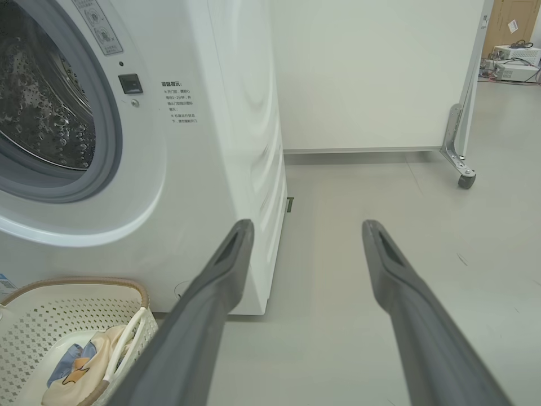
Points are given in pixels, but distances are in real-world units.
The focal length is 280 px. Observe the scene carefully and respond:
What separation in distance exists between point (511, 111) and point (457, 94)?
2.815ft

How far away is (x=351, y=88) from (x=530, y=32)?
8.655 ft

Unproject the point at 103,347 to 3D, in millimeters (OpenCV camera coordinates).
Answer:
(-273, 235, 452)

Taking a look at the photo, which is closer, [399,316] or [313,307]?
[399,316]

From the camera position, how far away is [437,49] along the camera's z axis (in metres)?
0.799

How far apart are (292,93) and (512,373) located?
898 mm

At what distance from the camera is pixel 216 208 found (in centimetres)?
39.5

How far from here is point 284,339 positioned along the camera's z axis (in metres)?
0.521

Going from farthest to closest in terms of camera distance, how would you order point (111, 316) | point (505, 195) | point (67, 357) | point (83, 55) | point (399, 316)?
point (505, 195) → point (111, 316) → point (67, 357) → point (83, 55) → point (399, 316)

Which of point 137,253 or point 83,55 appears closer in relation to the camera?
point 83,55

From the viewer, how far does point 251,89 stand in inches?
18.66

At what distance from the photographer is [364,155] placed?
44.21 inches

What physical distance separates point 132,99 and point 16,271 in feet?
1.487

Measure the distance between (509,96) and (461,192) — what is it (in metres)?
1.285

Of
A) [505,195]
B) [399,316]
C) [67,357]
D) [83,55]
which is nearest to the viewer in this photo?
[399,316]

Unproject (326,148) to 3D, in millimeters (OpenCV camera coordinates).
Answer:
(203, -202, 1015)

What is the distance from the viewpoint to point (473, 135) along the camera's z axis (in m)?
1.176

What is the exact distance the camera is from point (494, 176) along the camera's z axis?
2.936 ft

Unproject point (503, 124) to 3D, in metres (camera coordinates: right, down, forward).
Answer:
(1.122, -0.383, 1.244)

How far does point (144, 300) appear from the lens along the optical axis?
1.516 ft

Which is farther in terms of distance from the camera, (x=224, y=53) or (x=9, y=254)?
(x=9, y=254)

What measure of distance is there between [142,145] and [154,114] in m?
0.052

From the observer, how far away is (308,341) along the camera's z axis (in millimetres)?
510
